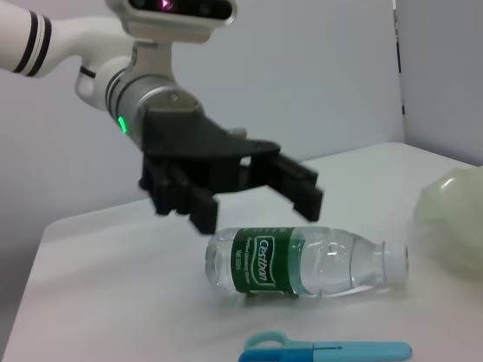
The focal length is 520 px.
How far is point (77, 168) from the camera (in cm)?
82.9
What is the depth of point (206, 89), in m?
0.85
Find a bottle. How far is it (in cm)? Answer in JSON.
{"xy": [301, 260], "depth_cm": 44.8}
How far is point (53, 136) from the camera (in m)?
0.81
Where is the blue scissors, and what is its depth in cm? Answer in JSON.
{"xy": [343, 349], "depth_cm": 38.2}
